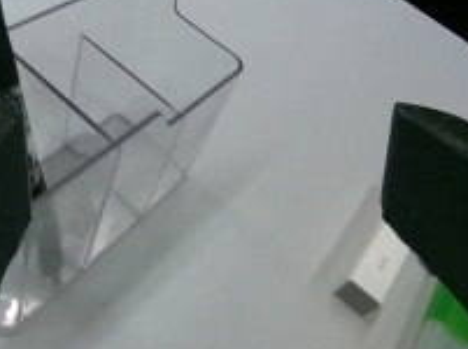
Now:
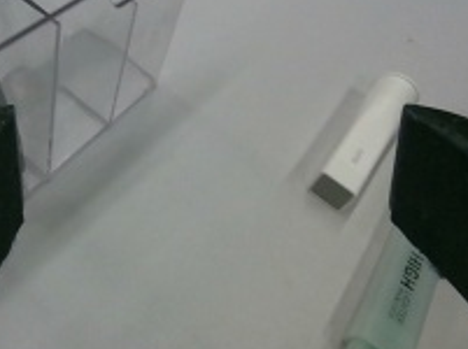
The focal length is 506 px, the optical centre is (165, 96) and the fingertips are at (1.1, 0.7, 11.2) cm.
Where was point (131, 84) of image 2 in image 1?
[165, 179]
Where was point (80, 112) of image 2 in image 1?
[118, 208]
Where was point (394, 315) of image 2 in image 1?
out of view
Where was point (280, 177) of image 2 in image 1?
[305, 278]
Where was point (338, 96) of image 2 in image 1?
[360, 195]
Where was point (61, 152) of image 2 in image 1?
[97, 245]
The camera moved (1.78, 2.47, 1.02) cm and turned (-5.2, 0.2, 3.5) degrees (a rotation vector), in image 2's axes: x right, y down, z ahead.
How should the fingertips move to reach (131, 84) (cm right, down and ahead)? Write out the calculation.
Same point in image 1: (165, 179)
Lens distortion: small
Without the rotation = (165, 179) rotated by (5.2, -0.2, -3.5) degrees = (167, 132)
Parallax in y = 132 - 84 = 48 px
Pixels from centre = 132 - 96 = 36 px
Depth = (focal length · move down - pixels from centre · move ahead) / parallax = (506 · 2.47 - 36 · 1.02) / 48 = (1249.82 - 36.72) / 48 = 1213.1 / 48 = 25.3 cm
Right of the camera = (x - centre x) · depth / focal length = (131 - 165) · 25.3 / 506 = -1.7 cm
Down from the camera = (y - centre y) · depth / focal length = (84 - 96) · 25.3 / 506 = -0.6 cm
Offset = (right, down, depth) - fingertips = (-1.7, -0.6, 25.3) - (1.1, 0.7, 11.2) = (-2.8, -1.3, 14.1) cm
Would closing now pinch that exact spot? no
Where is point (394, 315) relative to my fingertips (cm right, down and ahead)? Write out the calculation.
Same point in image 1: out of view, so can't triangulate
Depth by eye ≈ 20.3 cm
Right of the camera ≈ 9.3 cm
Down from the camera ≈ 8.9 cm
Offset = (right, down, depth) - fingertips = (9.3, 8.9, 20.3) - (1.1, 0.7, 11.2) = (8.2, 8.2, 9.1) cm
Would closing now pinch that exact spot? no
